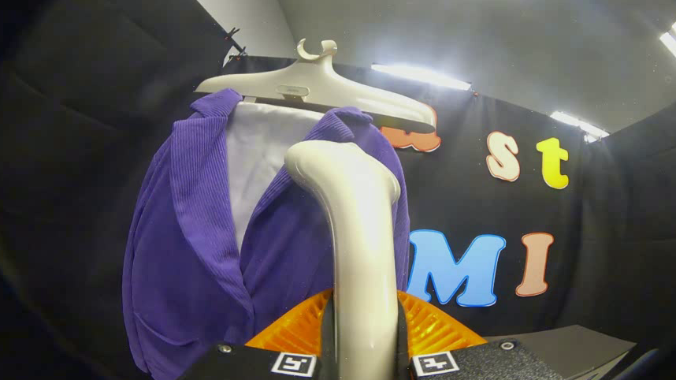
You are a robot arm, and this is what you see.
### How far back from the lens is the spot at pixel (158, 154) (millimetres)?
289

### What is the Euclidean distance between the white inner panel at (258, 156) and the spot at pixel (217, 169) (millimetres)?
54

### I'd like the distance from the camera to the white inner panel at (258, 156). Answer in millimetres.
310

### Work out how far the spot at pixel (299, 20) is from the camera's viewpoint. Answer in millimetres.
2422

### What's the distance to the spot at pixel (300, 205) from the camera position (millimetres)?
263

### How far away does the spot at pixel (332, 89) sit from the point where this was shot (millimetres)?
354

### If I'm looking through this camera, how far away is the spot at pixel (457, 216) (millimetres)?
833

